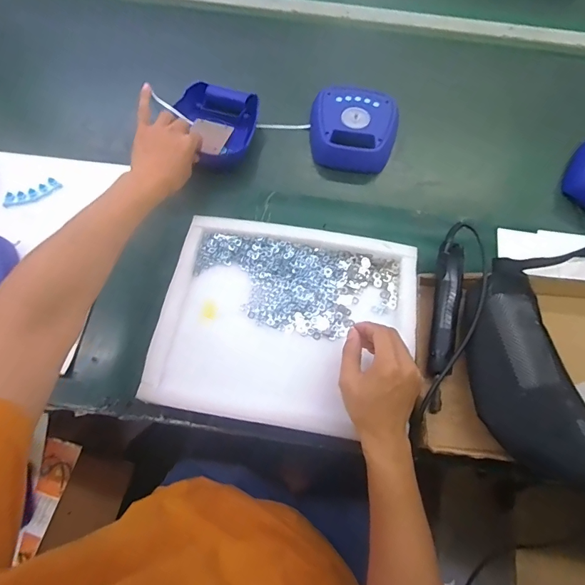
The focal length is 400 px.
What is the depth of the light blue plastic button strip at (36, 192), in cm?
68.0
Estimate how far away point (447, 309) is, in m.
0.56
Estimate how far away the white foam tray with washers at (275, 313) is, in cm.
57.9
